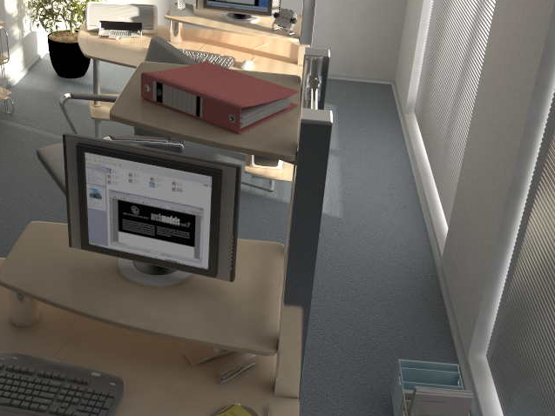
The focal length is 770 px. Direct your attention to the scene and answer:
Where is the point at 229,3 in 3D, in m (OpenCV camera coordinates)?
(-0.29, -1.25, 4.68)

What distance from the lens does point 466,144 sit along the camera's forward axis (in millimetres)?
3770

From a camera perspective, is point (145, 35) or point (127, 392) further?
point (145, 35)

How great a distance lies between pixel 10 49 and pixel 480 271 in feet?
13.3

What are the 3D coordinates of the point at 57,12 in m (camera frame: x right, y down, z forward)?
(-1.65, -1.47, 5.82)

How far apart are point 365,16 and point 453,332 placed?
3.45 meters

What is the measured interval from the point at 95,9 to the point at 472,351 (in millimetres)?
3060

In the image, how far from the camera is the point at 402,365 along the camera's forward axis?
10.4ft

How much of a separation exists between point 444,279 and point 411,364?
3.01 ft

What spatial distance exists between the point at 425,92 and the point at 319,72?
3.38m

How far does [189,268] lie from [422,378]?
4.32 feet

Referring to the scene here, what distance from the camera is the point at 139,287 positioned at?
228 cm

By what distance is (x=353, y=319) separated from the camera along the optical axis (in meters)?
3.68

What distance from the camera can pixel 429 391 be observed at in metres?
2.84

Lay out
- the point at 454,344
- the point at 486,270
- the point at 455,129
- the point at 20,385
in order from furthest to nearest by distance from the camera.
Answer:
the point at 455,129, the point at 454,344, the point at 486,270, the point at 20,385

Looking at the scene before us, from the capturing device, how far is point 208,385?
7.13 ft

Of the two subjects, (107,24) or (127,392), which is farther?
(107,24)

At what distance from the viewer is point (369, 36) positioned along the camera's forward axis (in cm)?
639

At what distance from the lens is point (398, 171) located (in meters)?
5.11

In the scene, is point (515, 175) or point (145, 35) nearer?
point (515, 175)

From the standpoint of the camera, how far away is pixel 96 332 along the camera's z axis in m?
2.34

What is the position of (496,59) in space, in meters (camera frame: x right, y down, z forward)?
(0.96, -0.65, 3.35)

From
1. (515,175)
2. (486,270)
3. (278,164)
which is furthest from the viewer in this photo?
(278,164)
